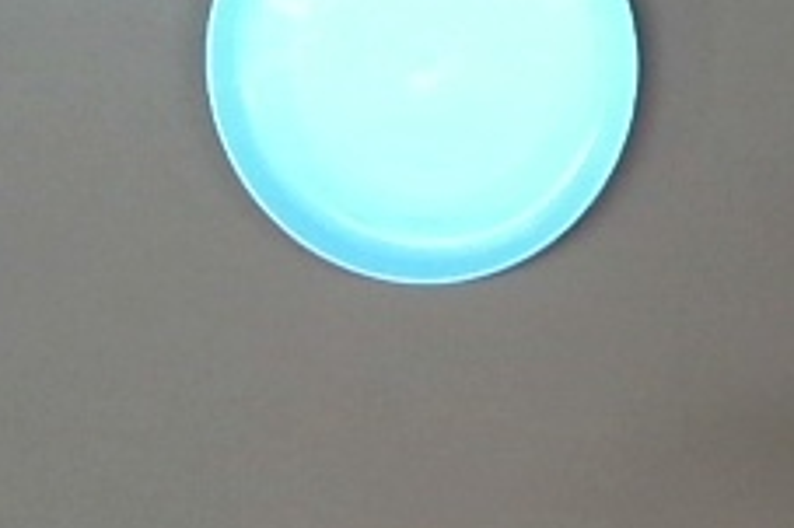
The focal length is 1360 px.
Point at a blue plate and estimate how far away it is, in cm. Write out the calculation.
Location: (428, 64)
Opposite edges: (204, 62), (638, 62)
Size in pixels = 638 - 204 = 434 px
True size ≈ 18.6 cm
Depth = focal length * true size / size in pixels = 1360 * 18.6 / 434 = 58.3 cm
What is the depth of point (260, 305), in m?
0.621
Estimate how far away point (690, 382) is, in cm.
61.4
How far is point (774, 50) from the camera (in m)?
0.577
